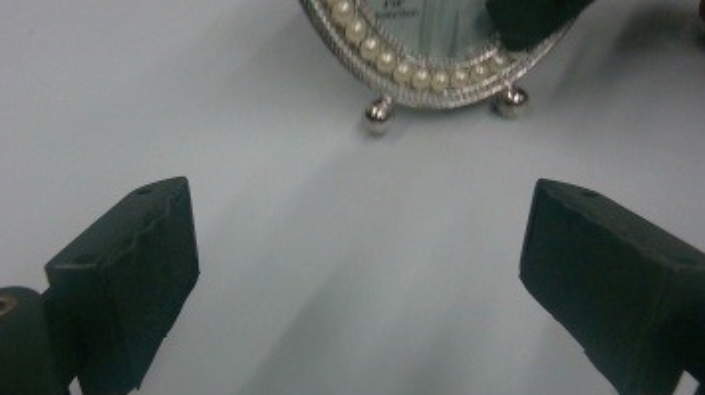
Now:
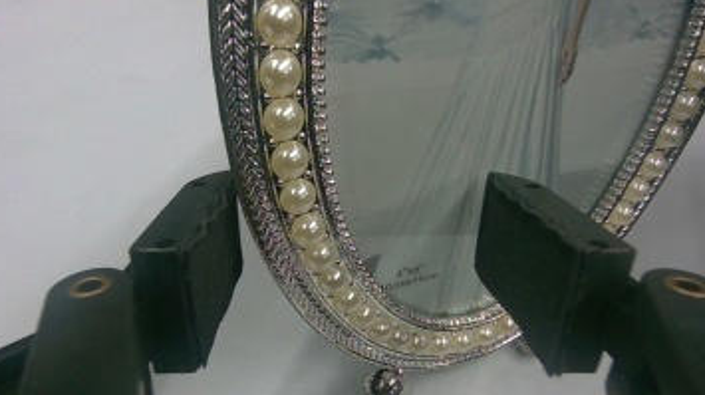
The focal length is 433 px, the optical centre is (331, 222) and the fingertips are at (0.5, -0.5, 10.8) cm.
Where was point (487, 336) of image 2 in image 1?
[461, 79]
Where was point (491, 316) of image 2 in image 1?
[465, 64]
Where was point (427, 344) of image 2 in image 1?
[409, 74]
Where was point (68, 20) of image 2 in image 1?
out of view
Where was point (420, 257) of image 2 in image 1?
out of view
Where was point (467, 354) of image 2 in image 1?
[443, 91]
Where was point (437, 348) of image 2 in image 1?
[417, 79]
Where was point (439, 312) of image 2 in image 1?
[422, 51]
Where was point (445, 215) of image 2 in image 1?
out of view
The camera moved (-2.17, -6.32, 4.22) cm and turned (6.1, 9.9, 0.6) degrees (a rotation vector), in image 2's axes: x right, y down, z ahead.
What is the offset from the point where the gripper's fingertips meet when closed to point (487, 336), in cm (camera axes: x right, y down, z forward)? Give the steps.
Same point in image 1: (461, 79)
Lens distortion: small
With the camera's turn undone = (461, 79) rotated by (-6.1, -9.9, -0.6) degrees = (379, 132)
Shift in y = 132 - 336 = -204 px
Pixels from centre = 132 - 222 = -90 px
Depth = (focal length * move down - pixels from centre * move ahead) / shift = (433 * (-6.32) - (-90) * 4.22) / (-204) = (-2736.56 - (-379.8)) / (-204) = -2356.76 / (-204) = 11.6 cm
Right of the camera = (x - centre x) * depth / focal length = (487 - 331) * 11.6 / 433 = 4.2 cm
Down from the camera = (y - centre y) * depth / focal length = (336 - 222) * 11.6 / 433 = 3.1 cm
From the fingertips = (right, down, depth) - fingertips = (4.2, 3.1, 11.6) - (0.5, -0.5, 10.8) = (3.7, 3.6, 0.8) cm
Would closing now pinch that exact spot? no
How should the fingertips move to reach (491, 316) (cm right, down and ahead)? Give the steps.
Same point in image 1: (465, 64)
Lens distortion: small
With the camera's turn undone = (465, 64) rotated by (-6.1, -9.9, -0.6) degrees = (382, 118)
Shift in y = 118 - 316 = -198 px
Pixels from centre = 118 - 222 = -104 px
Depth = (focal length * move down - pixels from centre * move ahead) / shift = (433 * (-6.32) - (-104) * 4.22) / (-198) = (-2736.56 - (-438.88)) / (-198) = -2297.68 / (-198) = 11.6 cm
Right of the camera = (x - centre x) * depth / focal length = (491 - 331) * 11.6 / 433 = 4.3 cm
Down from the camera = (y - centre y) * depth / focal length = (316 - 222) * 11.6 / 433 = 2.5 cm
From the fingertips = (right, down, depth) - fingertips = (4.3, 2.5, 11.6) - (0.5, -0.5, 10.8) = (3.8, 3.0, 0.8) cm
Would closing now pinch that exact spot? no
